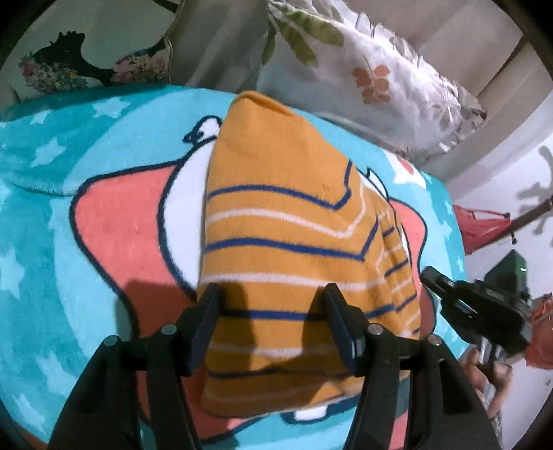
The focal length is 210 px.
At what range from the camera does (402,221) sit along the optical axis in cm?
31.3

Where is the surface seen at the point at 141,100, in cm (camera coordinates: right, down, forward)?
(-17.7, -17.6, 20.8)

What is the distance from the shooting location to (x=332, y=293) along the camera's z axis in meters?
0.107

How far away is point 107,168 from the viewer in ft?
0.537

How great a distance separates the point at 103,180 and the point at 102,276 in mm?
96

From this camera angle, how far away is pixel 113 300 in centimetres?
13.1

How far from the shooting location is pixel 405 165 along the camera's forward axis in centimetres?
39.2

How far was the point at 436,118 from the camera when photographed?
275 millimetres

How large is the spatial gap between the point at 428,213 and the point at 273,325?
0.425 m

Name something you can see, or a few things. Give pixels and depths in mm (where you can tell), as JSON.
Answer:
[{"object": "leaf-print pillow", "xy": [380, 69], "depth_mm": 212}, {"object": "orange garment", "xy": [283, 222]}, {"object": "turquoise cartoon blanket", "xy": [69, 173]}, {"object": "floral cushion", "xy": [86, 59]}]

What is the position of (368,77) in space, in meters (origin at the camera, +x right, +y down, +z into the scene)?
(0.140, -0.224, 0.226)

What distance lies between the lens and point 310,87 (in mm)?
267

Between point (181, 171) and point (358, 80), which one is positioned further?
point (358, 80)

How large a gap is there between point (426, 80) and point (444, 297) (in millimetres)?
345

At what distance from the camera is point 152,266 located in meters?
0.154

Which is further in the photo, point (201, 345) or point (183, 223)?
point (183, 223)

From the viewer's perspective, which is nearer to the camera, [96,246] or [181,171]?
[96,246]

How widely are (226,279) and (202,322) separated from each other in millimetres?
40
